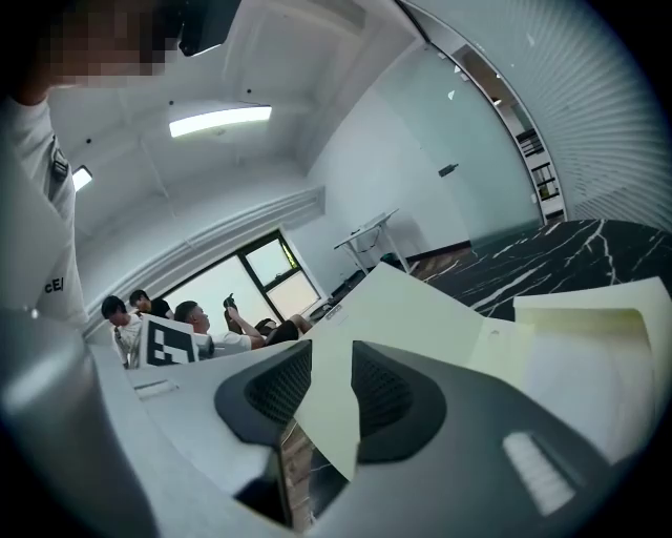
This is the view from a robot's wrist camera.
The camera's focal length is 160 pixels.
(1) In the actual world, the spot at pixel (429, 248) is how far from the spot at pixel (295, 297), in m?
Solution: approx. 2.57 m
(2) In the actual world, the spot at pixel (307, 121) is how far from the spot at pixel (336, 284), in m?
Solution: approx. 3.30 m
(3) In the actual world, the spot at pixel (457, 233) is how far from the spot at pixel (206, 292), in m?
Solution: approx. 3.95 m
